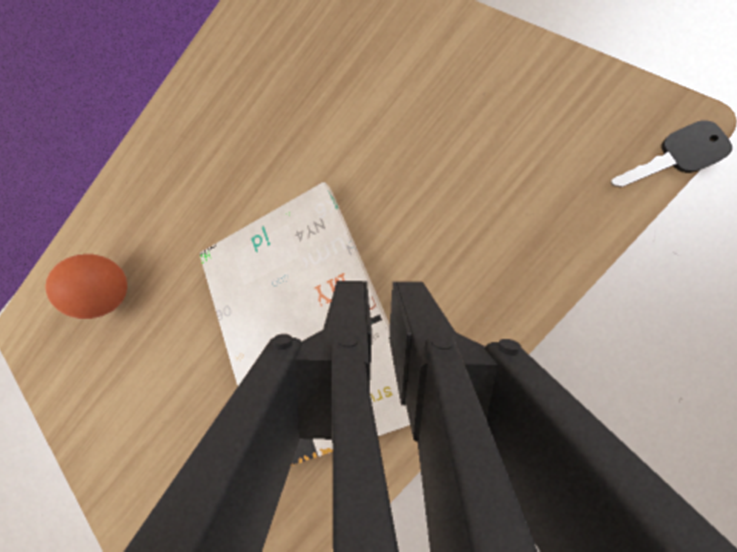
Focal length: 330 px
1. Is the ball located at (86,285) nearer the camera than the spot at (723,514), or is it the reverse?
The spot at (723,514).
2. How far from the ball located at (86,285) is the spot at (430,195)?
10.9 inches.
3. Give the depth of the key located at (685,152) relative to the camera.
8.0 inches.
4. Which object, the book located at (295,293) or the spot at (39,89), has more distance to the camera?
The spot at (39,89).
5. Next, the distance between the book located at (295,293) and the key located at (685,152).
9.6 inches.
6. What distance is the spot at (648,103) from the camera at?
8.4 inches.
7. Say which is more distant from the camera: the spot at (5,473) or the spot at (430,195).
The spot at (5,473).
8. I'd like the distance from the camera to the spot at (117,489).
10.5 inches.
